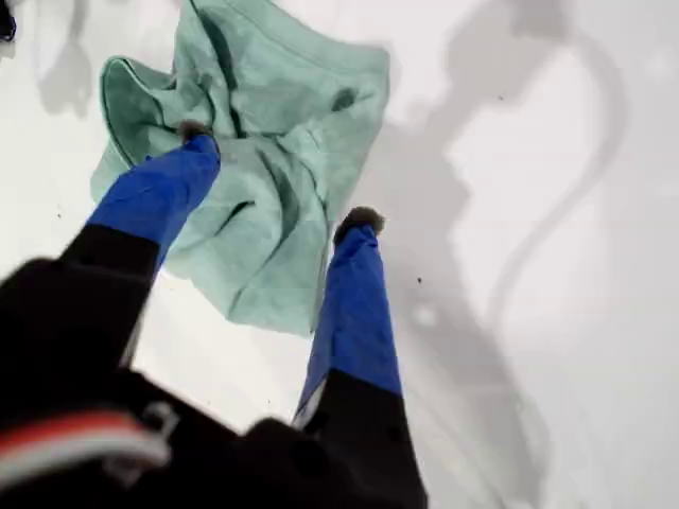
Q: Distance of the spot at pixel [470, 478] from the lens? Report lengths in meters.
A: 0.305 m
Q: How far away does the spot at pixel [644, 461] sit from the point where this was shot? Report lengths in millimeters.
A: 266 mm
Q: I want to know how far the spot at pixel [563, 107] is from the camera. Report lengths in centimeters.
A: 25.3 cm
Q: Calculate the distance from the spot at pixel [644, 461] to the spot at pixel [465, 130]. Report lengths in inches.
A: 7.6 in
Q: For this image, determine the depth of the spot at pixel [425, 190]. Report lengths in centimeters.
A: 29.1 cm
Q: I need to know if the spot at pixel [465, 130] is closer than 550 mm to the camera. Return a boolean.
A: true
